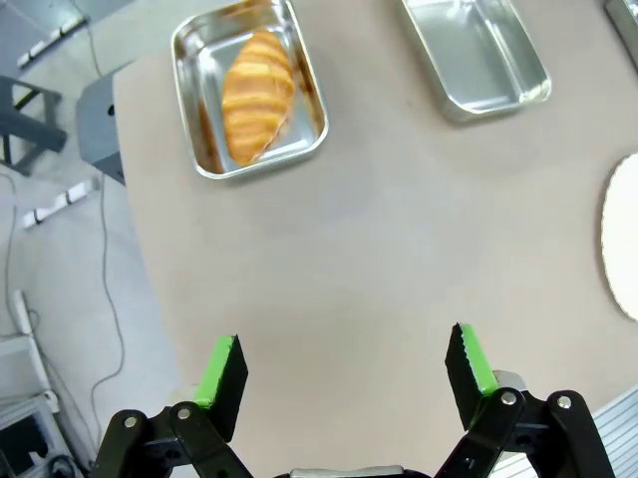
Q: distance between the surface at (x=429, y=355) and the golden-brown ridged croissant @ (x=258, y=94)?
~30.8 cm
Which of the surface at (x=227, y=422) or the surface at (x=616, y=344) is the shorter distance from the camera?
That's the surface at (x=227, y=422).
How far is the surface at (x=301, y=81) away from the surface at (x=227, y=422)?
Somewhere around 33.5 cm.
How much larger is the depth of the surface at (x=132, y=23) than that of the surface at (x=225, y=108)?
The surface at (x=132, y=23) sits 100.6 cm further back.
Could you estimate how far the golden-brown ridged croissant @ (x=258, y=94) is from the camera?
About 31.6 cm from the camera.
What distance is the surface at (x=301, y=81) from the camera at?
About 35.3 cm from the camera.
